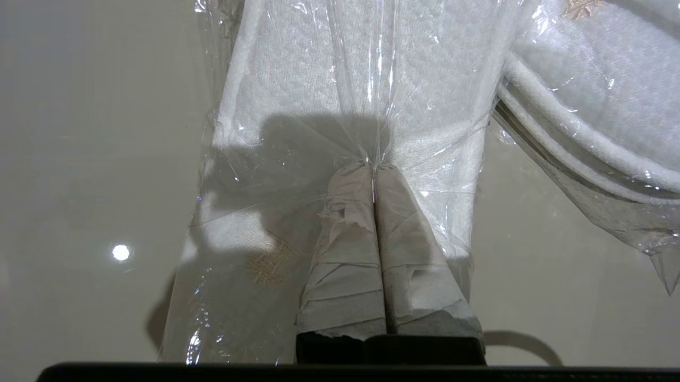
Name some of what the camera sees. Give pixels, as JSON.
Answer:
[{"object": "slipper pack", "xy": [340, 105]}]

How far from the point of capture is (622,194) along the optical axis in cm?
30.1

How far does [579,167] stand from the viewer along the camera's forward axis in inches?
11.71

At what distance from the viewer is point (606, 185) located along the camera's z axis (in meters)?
0.298

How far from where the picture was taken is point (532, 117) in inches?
11.00

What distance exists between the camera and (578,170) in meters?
0.299

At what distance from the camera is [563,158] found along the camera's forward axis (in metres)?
0.298

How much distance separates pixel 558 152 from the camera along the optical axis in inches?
11.62

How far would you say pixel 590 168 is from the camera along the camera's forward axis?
293 mm
